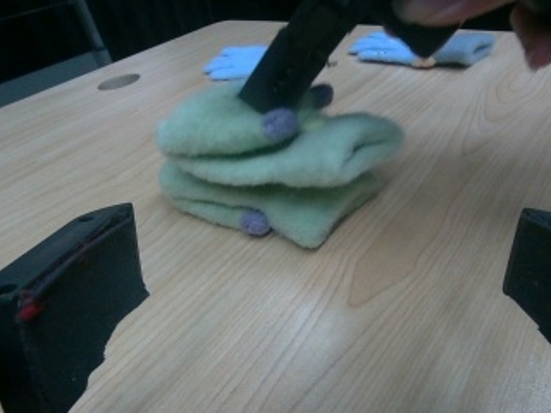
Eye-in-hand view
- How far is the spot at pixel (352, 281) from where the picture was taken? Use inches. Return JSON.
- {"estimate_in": 6.4}
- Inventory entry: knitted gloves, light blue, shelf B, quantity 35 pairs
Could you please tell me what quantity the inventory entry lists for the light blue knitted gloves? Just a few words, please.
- 35 pairs
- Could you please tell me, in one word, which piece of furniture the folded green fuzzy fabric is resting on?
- Table
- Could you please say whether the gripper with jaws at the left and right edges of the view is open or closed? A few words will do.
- It is open.
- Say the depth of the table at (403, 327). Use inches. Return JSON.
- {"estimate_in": 5.5}
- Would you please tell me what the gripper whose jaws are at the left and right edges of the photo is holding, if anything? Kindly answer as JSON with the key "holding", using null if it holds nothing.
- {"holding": null}
